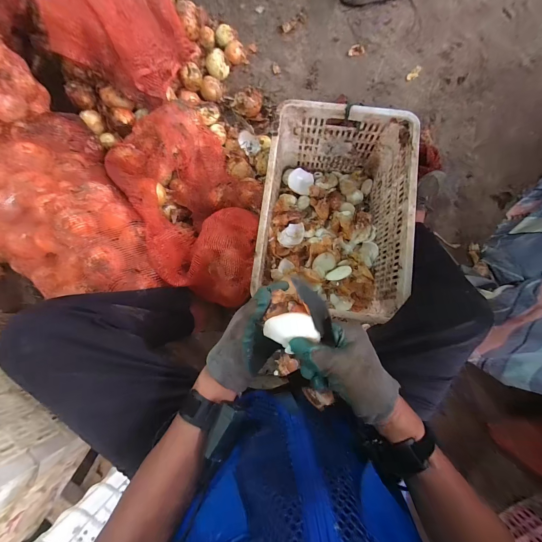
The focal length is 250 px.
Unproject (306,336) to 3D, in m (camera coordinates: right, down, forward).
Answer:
(0.046, 0.084, 0.325)

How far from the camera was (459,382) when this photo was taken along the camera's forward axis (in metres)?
0.820

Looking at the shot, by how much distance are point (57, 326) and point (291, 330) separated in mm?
362

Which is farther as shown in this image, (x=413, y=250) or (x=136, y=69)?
(x=136, y=69)

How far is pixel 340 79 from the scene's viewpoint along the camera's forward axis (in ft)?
3.143

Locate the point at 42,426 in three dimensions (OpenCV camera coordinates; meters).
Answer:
(-0.506, 0.344, 0.559)

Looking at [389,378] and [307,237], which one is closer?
[389,378]

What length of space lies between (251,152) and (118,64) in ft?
1.526

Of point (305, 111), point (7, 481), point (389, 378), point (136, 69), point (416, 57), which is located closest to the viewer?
point (389, 378)

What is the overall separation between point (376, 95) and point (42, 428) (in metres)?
1.416

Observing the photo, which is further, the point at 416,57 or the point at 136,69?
the point at 416,57

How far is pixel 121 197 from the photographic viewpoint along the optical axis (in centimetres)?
71.6

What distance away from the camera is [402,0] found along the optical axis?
1000 millimetres

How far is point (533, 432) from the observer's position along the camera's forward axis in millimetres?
745

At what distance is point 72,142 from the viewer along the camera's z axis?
758mm

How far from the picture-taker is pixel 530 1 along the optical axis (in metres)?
0.990

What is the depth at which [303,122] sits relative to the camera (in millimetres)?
692

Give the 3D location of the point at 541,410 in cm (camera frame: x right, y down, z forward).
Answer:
(79.1, 40.9, 73.8)

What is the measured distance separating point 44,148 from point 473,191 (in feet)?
4.615

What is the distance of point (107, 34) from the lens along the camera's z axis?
713 millimetres

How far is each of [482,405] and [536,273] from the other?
0.473m

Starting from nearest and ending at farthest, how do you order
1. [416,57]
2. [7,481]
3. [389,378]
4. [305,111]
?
[389,378]
[7,481]
[305,111]
[416,57]

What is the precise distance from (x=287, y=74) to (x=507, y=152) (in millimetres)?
894
